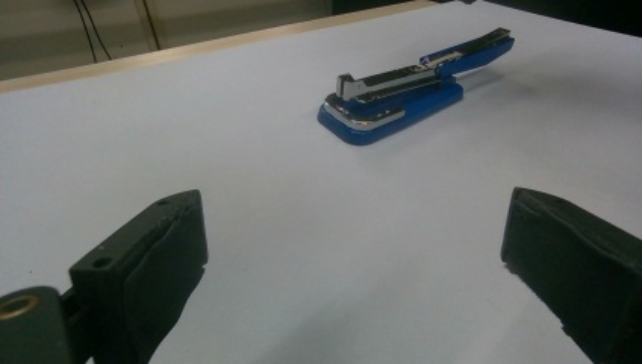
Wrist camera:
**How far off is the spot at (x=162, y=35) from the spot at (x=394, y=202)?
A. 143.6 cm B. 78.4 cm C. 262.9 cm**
A. 143.6 cm

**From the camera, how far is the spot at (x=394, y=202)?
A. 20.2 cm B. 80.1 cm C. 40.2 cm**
A. 20.2 cm

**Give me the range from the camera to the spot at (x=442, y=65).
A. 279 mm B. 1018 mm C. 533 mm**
A. 279 mm

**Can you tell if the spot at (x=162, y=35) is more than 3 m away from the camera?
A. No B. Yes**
A. No

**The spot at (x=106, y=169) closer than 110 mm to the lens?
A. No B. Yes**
A. No

